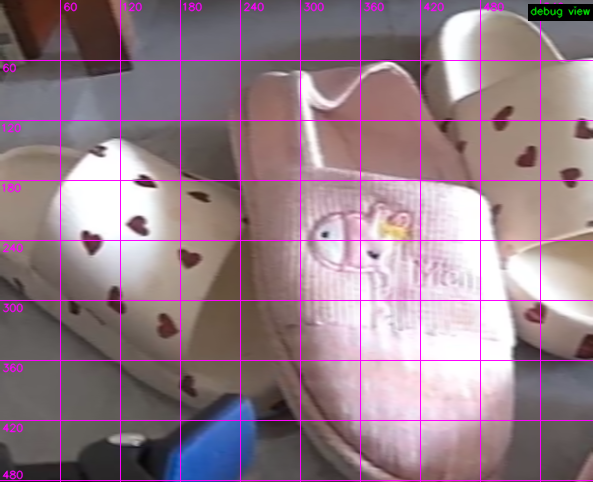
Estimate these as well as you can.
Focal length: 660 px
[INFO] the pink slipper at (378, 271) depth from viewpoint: 10.2 inches.
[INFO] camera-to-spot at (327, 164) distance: 11.9 inches.
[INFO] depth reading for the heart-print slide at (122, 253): 11.2 inches.
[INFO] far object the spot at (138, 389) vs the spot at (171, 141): The spot at (171, 141).
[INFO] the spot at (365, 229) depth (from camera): 10.4 inches.
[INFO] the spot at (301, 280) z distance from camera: 9.9 inches.
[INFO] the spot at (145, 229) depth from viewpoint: 11.4 inches.
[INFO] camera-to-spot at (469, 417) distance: 9.5 inches.
